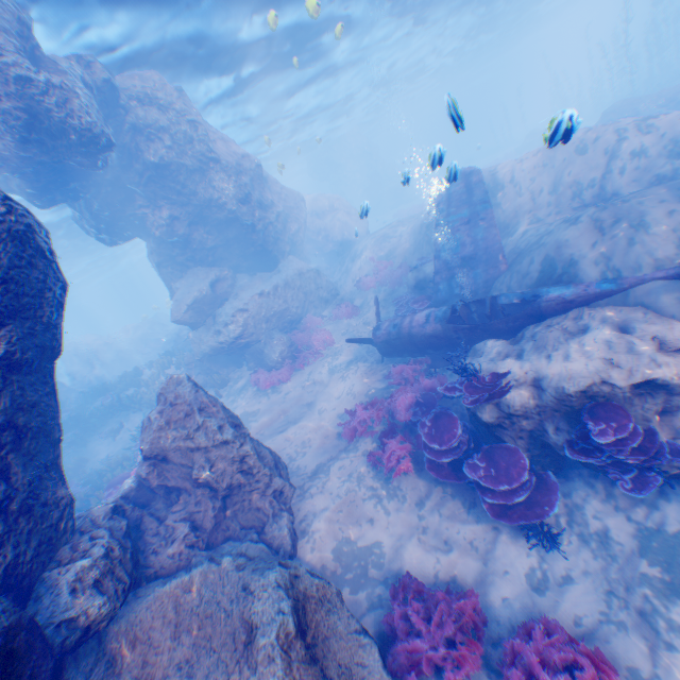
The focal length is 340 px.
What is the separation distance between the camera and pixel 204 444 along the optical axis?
7.34 m

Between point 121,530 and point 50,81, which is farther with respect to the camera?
point 50,81

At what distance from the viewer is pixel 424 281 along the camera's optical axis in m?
14.3

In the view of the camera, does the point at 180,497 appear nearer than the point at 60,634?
No

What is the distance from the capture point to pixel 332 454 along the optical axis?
9.75m

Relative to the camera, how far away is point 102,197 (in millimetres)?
14188

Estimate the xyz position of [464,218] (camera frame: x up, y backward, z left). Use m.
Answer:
(4.39, -12.27, -4.51)

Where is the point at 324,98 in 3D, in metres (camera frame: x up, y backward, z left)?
(20.85, -29.33, 1.33)

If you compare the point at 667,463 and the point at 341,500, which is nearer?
the point at 667,463

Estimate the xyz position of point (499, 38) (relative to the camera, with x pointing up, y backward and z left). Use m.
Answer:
(40.03, -45.19, -21.25)

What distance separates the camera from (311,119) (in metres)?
33.9

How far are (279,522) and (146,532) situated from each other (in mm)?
2592

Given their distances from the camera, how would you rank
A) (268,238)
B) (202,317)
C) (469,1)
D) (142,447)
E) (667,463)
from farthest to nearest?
(469,1), (268,238), (202,317), (142,447), (667,463)

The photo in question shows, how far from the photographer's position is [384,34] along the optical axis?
74.5 ft

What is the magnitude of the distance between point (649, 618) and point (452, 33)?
4159 centimetres

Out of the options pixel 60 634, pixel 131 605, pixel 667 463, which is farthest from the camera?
pixel 667 463

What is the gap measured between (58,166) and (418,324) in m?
12.6

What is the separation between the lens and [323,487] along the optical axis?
8.60 metres

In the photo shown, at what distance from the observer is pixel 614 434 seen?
5.48 m

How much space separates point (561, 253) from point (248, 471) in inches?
356

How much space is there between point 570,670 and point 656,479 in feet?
10.0

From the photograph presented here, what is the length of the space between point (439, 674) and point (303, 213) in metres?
22.7

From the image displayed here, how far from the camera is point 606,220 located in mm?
7773
